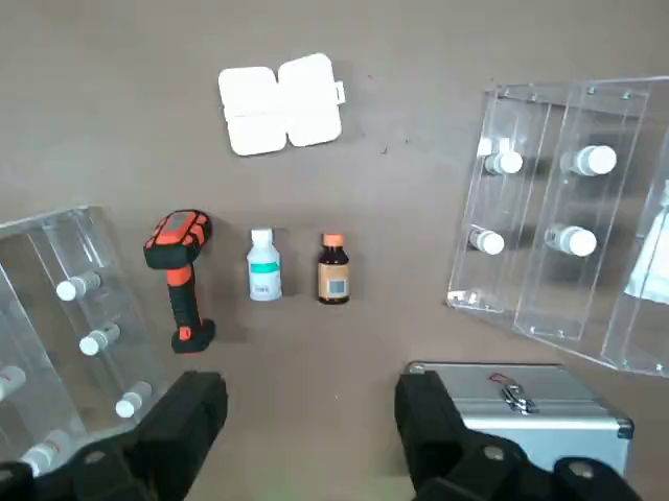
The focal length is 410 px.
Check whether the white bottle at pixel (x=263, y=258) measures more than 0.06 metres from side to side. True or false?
False
